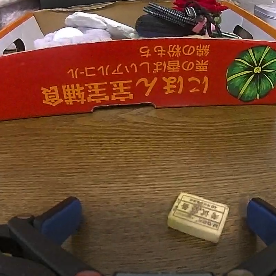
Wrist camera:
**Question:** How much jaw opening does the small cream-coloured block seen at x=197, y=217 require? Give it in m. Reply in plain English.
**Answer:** In reality, the small cream-coloured block seen at x=197, y=217 is 0.032 meters wide.

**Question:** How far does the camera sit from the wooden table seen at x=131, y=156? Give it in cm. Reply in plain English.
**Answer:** The wooden table seen at x=131, y=156 is at a depth of 19.6 centimeters.

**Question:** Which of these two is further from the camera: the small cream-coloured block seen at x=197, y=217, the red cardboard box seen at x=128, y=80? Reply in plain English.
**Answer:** For the small cream-coloured block seen at x=197, y=217 versus the red cardboard box seen at x=128, y=80, the deeper object is the red cardboard box.

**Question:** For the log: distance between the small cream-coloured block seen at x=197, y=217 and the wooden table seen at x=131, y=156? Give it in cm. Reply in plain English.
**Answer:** The wooden table seen at x=131, y=156 lies at a distance from the small cream-coloured block seen at x=197, y=217 of about 7.8 centimeters.

